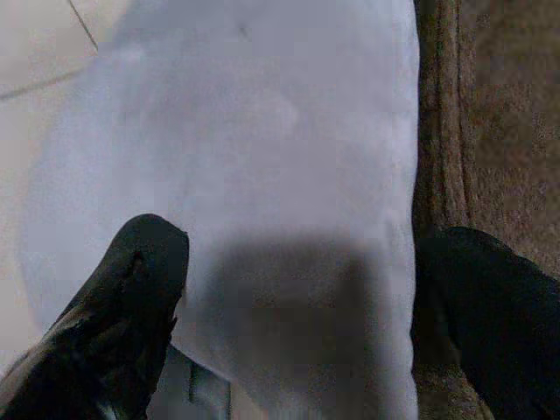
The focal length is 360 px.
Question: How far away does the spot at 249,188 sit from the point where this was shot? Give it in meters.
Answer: 0.100 m

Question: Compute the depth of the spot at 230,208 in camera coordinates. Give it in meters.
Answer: 0.100 m

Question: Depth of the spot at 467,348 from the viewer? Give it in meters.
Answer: 0.082 m

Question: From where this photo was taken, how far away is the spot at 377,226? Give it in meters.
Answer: 0.090 m

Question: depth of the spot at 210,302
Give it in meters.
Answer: 0.096 m

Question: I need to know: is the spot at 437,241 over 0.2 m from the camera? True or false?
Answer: False

